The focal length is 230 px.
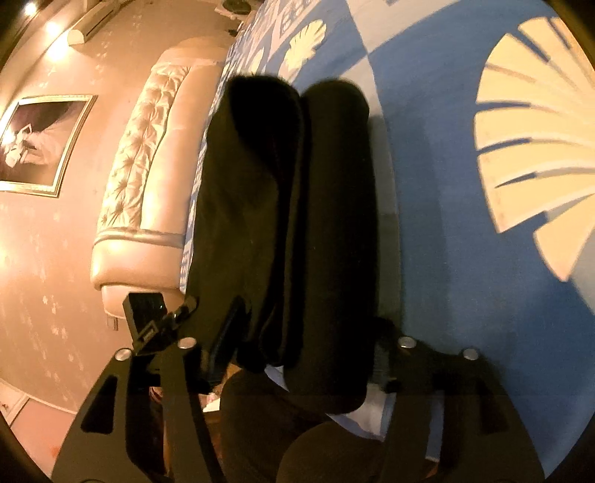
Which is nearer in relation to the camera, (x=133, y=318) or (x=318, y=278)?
(x=318, y=278)

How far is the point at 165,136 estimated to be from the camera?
41.14 inches

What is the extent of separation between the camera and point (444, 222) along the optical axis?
3.55 inches

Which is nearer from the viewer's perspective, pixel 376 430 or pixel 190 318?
pixel 376 430

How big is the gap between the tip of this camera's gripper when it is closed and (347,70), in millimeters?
188

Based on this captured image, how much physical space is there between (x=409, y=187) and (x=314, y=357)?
0.094 m

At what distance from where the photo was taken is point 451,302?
82mm

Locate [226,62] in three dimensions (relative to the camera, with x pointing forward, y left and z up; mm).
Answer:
(1161, 498, 1219)

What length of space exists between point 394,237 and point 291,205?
5.7 cm

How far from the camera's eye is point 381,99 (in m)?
0.125

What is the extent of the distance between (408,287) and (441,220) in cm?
3.6

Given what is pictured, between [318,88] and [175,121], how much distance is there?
1358 millimetres

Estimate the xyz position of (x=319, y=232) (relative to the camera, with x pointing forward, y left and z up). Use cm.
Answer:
(9.2, -0.8, 0.3)

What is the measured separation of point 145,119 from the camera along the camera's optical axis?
102.9 centimetres

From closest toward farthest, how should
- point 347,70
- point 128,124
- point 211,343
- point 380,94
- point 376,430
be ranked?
point 211,343, point 376,430, point 380,94, point 347,70, point 128,124

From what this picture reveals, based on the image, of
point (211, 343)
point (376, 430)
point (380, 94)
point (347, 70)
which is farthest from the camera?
point (347, 70)

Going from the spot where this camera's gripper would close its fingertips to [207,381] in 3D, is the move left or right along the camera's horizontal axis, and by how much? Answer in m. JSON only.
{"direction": "left", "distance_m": 0.031}

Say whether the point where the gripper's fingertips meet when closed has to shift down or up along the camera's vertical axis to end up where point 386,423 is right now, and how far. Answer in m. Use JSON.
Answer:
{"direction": "down", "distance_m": 0.068}

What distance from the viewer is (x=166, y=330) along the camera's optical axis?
269mm

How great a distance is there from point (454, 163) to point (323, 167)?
0.064 metres

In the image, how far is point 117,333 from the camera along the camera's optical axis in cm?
98.6

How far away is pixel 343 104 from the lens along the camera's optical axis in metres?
0.096

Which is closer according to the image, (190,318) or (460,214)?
(460,214)

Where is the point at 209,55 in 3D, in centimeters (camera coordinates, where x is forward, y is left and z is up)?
(114.2, 63.7, 131.5)

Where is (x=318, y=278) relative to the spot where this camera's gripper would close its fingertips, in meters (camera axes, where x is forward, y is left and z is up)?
(-0.040, -0.007, 0.021)

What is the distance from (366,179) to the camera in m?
0.098

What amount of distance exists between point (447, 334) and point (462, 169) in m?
0.075
